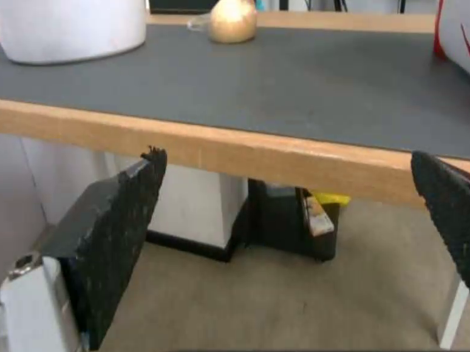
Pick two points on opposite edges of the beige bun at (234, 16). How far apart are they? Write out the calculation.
Actual size ~ 7.6 cm
Edge pixels: (210, 16), (256, 16)
Size in the image = 256 - 210 = 46 px
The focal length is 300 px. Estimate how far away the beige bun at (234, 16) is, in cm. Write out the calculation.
Depth = focal length * actual size / size in the image = 300 * 7.6 / 46 = 49.6 cm
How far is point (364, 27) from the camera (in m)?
0.586
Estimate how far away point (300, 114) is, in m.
0.294
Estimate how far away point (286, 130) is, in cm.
27.4
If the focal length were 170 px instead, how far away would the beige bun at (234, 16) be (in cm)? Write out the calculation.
Depth = focal length * actual size / size in the image = 170 * 7.6 / 46 = 28.1 cm
